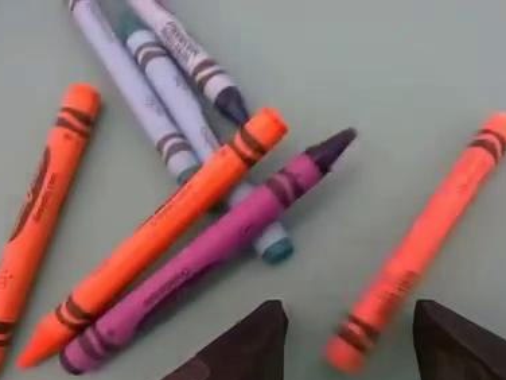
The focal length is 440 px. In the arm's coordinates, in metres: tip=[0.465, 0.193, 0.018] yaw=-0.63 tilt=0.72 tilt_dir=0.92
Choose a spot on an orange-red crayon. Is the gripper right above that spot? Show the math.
Orange-red crayon: pixel (373, 311)
Spot straight below the gripper: (349, 323)
Offset right in the picture ≈ 0.005 m
Offset up in the picture ≈ 0.003 m
Picture right, in the arm's axes = (cos(yaw), sin(yaw)) = (cos(-0.63), sin(-0.63)) = (0.808, -0.589)
Picture up, in the arm's axes = (-sin(yaw), cos(yaw)) = (0.589, 0.808)
Move = offset right × picture right + offset up × picture up = 0.005 × (0.808, -0.589) + 0.003 × (0.589, 0.808) = (0.006, -0.001) m
Goal = tip + move = (0.465, 0.193) + (0.006, -0.001) = (0.471, 0.192) m
Distance to move = √(0.006² + (-0.001)²) = 0.006 m
Lined up (within 0.02 m)? 0.006 < 0.02, so yes
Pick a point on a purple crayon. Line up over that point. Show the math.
Purple crayon: pixel (261, 208)
Spot straight below the gripper: (349, 323)
Offset right in the picture ≈ -0.022 m
Offset up in the picture ≈ 0.026 m
Picture right, in the arm's axes = (cos(yaw), sin(yaw)) = (cos(-0.63), sin(-0.63)) = (0.808, -0.589)
Picture up, in the arm's axes = (-sin(yaw), cos(yaw)) = (0.589, 0.808)
Move = offset right × picture right + offset up × picture up = -0.022 × (0.808, -0.589) + 0.026 × (0.589, 0.808) = (-0.002, 0.034) m
Goal = tip + move = (0.465, 0.193) + (-0.002, 0.034) = (0.463, 0.227) m
Distance to move = √((-0.002)² + 0.034²) = 0.034 m
Lined up before moving (within 0.02 m)? 0.034 ≥ 0.02, so no
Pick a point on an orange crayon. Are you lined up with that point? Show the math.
Orange crayon: pixel (261, 132)
Spot straight below the gripper: (349, 323)
Offset right in the picture ≈ -0.022 m
Offset up in the picture ≈ 0.044 m
Picture right, in the arm's axes = (cos(yaw), sin(yaw)) = (cos(-0.63), sin(-0.63)) = (0.808, -0.589)
Picture up, in the arm's axes = (-sin(yaw), cos(yaw)) = (0.589, 0.808)
Move = offset right × picture right + offset up × picture up = -0.022 × (0.808, -0.589) + 0.044 × (0.589, 0.808) = (0.008, 0.049) m
Goal = tip + move = (0.465, 0.193) + (0.008, 0.049) = (0.473, 0.242) m
Distance to move = √(0.008² + 0.049²) = 0.050 m
Lined up (within 0.02 m)? 0.050 ≥ 0.02, so no
